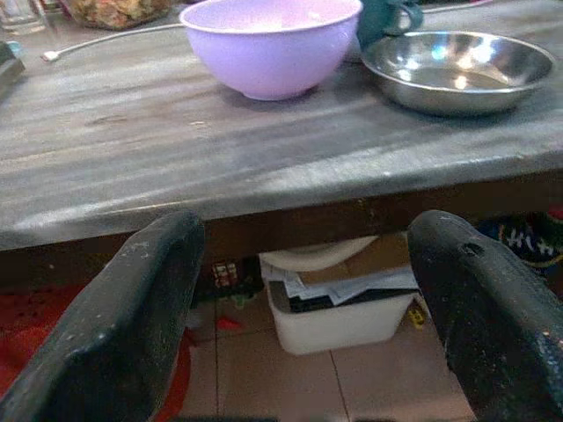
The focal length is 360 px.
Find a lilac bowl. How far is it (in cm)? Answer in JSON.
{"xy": [271, 45], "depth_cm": 24.1}
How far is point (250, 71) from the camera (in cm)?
26.0
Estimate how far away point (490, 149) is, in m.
0.23
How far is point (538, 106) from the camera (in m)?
0.26
